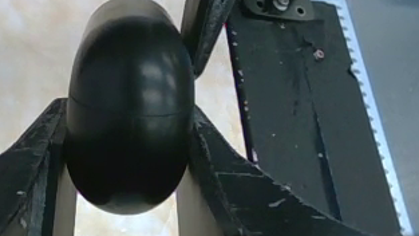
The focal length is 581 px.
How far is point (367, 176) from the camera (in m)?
0.44
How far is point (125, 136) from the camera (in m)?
0.10
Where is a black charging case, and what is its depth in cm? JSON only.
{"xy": [126, 104], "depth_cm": 10.0}
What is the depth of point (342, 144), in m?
0.44
